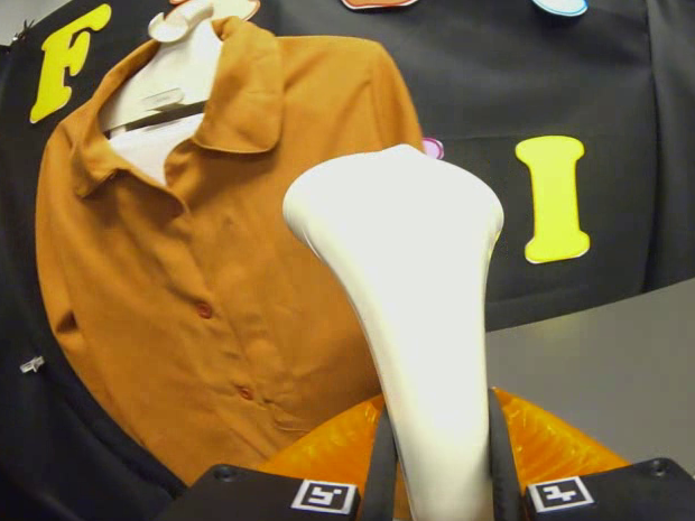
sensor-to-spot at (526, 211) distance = 29.4 in
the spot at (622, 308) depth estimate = 15.1 in
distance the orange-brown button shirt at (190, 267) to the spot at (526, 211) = 28.1 in
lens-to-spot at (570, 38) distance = 23.7 in
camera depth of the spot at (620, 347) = 12.6 in
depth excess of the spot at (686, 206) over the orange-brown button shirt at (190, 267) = 15.2 in
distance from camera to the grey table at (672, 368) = 10.2 in
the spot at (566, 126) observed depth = 27.0 in
